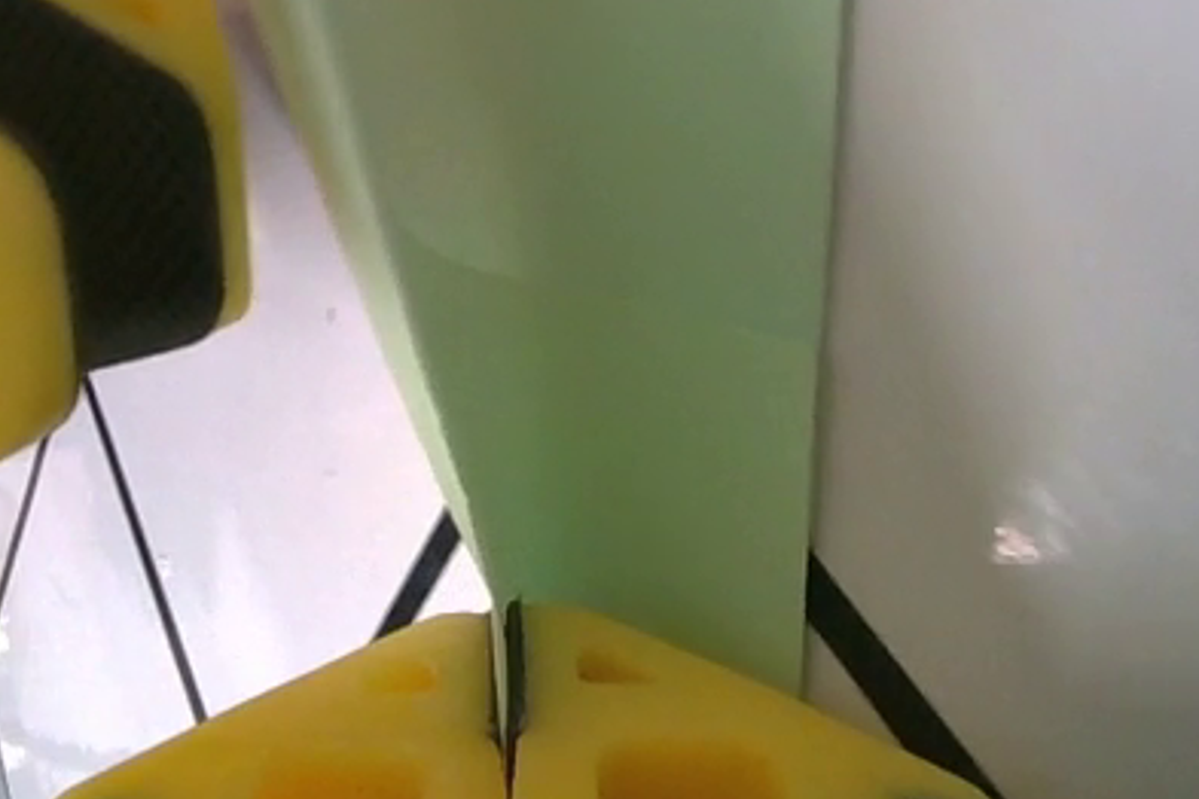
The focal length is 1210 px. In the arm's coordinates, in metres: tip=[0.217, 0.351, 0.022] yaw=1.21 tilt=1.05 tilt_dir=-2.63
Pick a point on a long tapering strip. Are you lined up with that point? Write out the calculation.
Long tapering strip: at (578, 41)
Going straight down, the gripper lands at: (622, 658)
Gap right in the picture ≈ 0.008 m (as if seen from straight overhead; perspective puts the point's pixel left of the landing spot)
Gap up in the picture ≈ 0.050 m
Picture right, in the arm's axes = (cos(yaw), sin(yaw)) = (cos(1.21), sin(1.21)) = (0.353, 0.936)
Picture up, in the arm's axes = (-sin(yaw), cos(yaw)) = (-0.936, 0.353)
Move = gap right × picture right + gap up × picture up = 0.008 × (0.353, 0.936) + 0.050 × (-0.936, 0.353) = (-0.044, 0.025) m
New position = tip + move = (0.217, 0.351) + (-0.044, 0.025) = (0.173, 0.376) m
Length of the move = √((-0.044)² + 0.025²) = 0.051 m
Lined up (within 0.02 m)? 0.051 ≥ 0.02, so no
